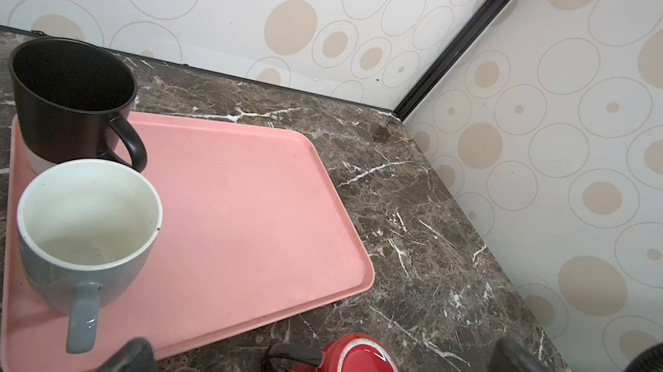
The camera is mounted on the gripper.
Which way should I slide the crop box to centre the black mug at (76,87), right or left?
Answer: Left.
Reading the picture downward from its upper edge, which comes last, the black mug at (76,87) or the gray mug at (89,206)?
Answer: The gray mug.
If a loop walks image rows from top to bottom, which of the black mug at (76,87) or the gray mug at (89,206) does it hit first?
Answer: The black mug.
